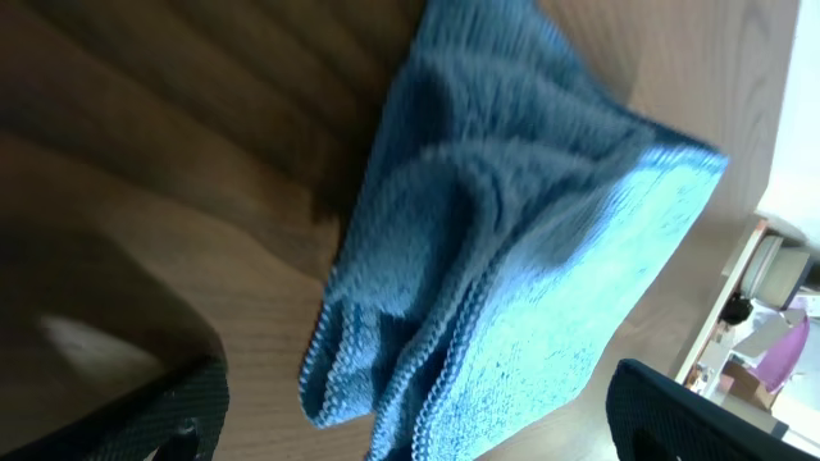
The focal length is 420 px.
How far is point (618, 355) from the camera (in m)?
0.42
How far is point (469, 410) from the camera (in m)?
0.12
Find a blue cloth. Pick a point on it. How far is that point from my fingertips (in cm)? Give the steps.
Where the fingertips would meet: at (409, 378), depth ≈ 9.5 cm
Blue cloth: at (533, 196), depth ≈ 9.1 cm
Forward = object depth - fingertip depth = 9.1 - 9.5 = -0.4 cm
Right of the fingertips ≈ 2.7 cm
Down from the fingertips ≈ -4.1 cm
Total distance = √(forward² + right² + down²) = √((-0.4)² + 2.7² + (-4.1)²) = 4.9 cm
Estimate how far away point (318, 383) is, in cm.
11.3
